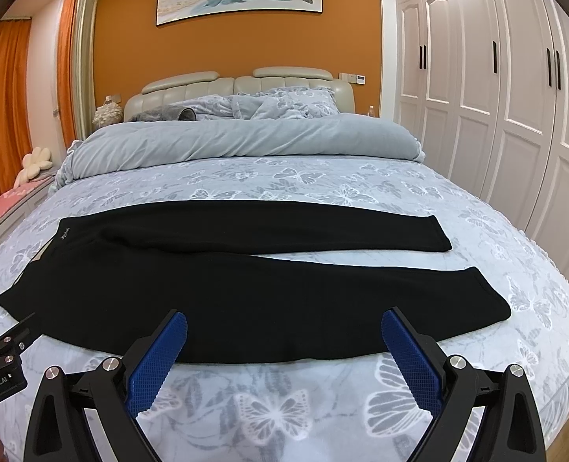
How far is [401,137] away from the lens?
90.2 centimetres

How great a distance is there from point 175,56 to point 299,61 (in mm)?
1070

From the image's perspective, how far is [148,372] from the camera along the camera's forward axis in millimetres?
69

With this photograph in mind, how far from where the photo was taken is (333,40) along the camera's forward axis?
1.642 m

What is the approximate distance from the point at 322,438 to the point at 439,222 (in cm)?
46.0

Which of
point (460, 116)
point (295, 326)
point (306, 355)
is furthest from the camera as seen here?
point (460, 116)

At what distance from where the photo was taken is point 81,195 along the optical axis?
2.243 feet

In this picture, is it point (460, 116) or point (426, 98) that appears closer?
point (460, 116)

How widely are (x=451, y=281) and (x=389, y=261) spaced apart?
0.363 feet

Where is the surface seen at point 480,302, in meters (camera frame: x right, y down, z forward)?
(0.290, 0.100, 0.262)

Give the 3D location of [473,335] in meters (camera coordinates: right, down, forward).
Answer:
(0.250, 0.134, 0.227)

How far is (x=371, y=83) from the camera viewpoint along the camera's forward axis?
1.893 meters

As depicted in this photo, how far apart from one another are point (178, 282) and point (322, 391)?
0.232 metres

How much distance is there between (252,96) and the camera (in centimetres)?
128.9

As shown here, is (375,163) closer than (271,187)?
No

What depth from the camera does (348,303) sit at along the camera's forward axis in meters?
0.284

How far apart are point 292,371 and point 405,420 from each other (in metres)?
0.128

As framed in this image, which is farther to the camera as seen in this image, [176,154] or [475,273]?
[176,154]

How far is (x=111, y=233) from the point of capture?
1.212ft

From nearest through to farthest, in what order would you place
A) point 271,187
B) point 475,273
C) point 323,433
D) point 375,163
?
point 323,433
point 475,273
point 271,187
point 375,163

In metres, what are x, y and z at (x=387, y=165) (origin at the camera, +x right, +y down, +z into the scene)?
(0.392, -0.256, 0.857)

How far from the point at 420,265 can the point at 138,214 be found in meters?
0.554

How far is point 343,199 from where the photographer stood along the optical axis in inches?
22.50
